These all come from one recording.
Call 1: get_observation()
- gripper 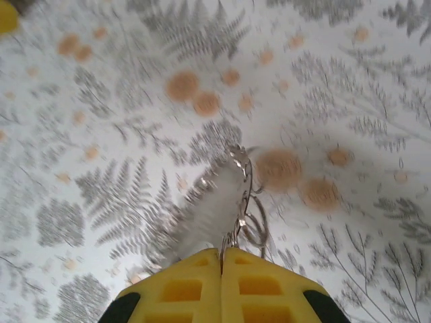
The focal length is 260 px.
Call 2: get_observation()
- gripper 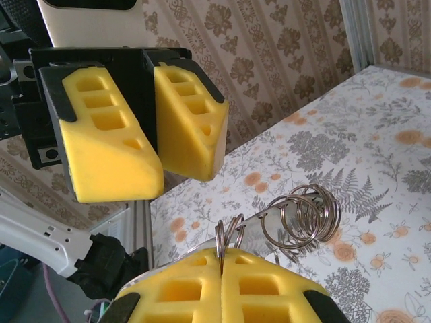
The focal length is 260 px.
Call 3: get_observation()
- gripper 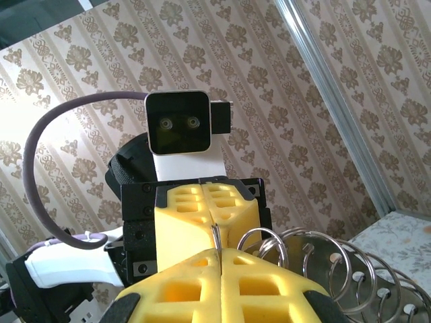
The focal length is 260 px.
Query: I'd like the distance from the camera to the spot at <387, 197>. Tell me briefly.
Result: Somewhere near 0.837 m.
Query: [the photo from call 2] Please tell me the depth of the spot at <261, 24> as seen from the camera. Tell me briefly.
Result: 0.644 m.
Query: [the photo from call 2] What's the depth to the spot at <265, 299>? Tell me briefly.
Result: Somewhere near 0.060 m.
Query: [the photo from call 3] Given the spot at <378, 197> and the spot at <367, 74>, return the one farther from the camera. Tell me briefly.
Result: I'd go with the spot at <378, 197>.
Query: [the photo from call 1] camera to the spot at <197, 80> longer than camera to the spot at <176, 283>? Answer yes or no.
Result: yes
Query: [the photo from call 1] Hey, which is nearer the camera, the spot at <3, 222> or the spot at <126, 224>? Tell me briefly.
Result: That's the spot at <126, 224>.
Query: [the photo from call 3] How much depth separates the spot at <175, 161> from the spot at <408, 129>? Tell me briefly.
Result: By about 0.461 m.
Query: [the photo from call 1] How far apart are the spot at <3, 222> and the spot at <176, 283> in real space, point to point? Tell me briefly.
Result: ~0.342 m
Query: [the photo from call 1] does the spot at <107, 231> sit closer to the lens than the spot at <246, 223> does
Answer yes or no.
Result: no
